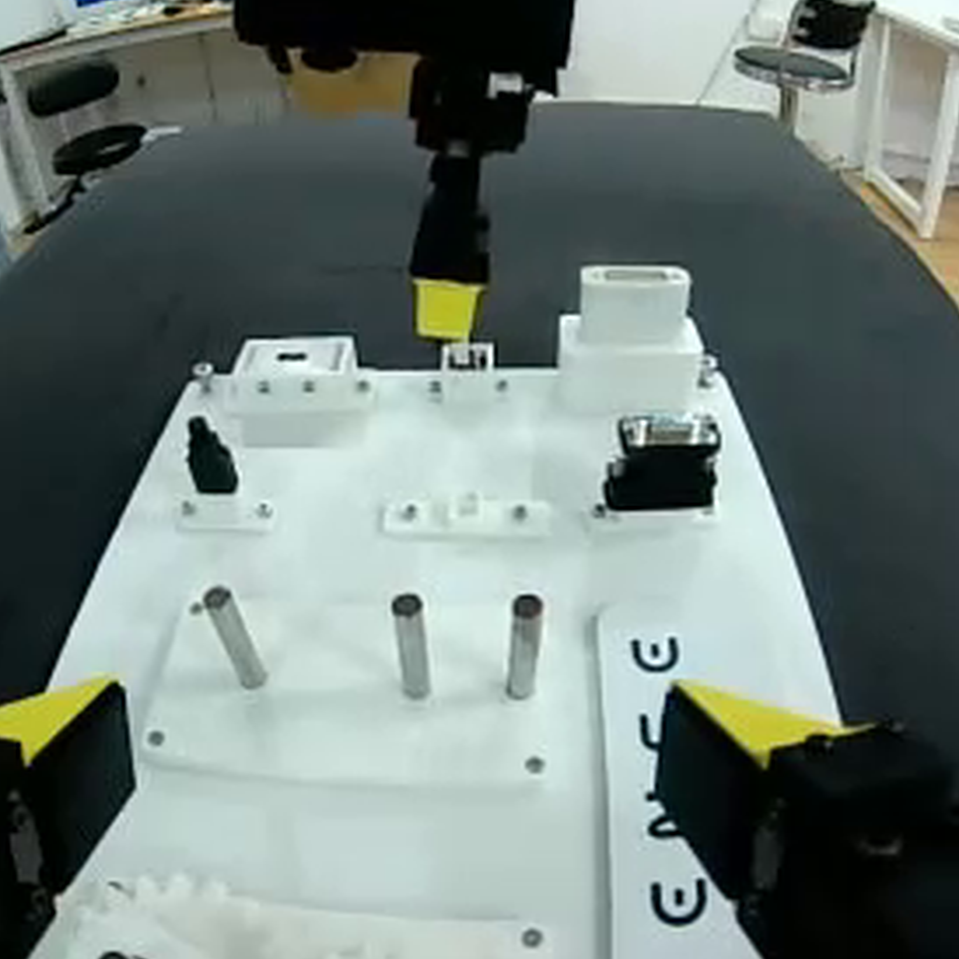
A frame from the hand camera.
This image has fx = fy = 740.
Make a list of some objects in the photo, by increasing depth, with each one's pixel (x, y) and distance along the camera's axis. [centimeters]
- metal peg: [526, 610]; 18.1 cm
- metal peg: [407, 610]; 18.3 cm
- black chair: [85, 155]; 191.7 cm

